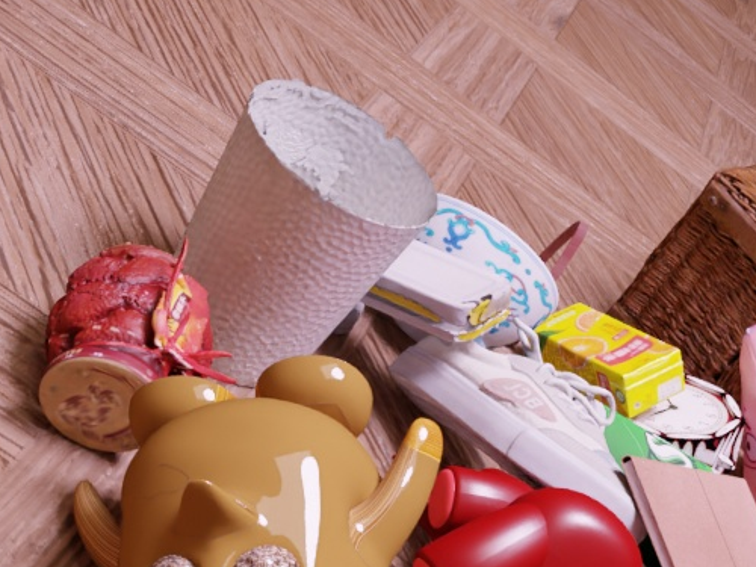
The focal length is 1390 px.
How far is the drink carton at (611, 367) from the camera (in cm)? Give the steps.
Endpoints: (551, 314), (670, 396)
Real size ≈ 11.5 cm
Apparent size = √((670 − 551)² + (396 − 314)²) = 145 px
Depth = focal length × real size / apparent size = 1390 × 11.5 / 145 = 110.2 cm
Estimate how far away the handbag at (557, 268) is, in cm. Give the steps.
Endpoints: (574, 222), (530, 326)
Real size ≈ 9.2 cm
Apparent size = √((574 − 530)² + (326 − 222)²) = 113 px
Depth = focal length × real size / apparent size = 1390 × 9.2 / 113 = 113.2 cm
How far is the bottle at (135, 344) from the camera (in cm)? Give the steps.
Endpoints: (124, 243), (124, 451)
Real size ≈ 11.9 cm
Apparent size = 451 − 243 = 208 px
Depth = focal length × real size / apparent size = 1390 × 11.9 / 208 = 79.5 cm
